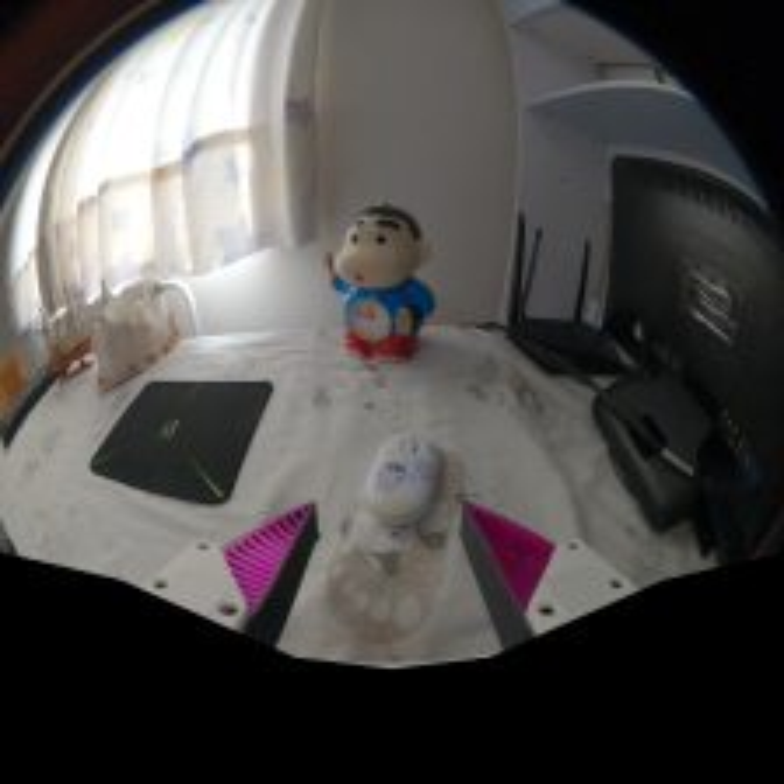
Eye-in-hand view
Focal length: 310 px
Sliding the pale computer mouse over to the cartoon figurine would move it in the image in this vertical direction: up.
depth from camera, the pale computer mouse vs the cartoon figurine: closer
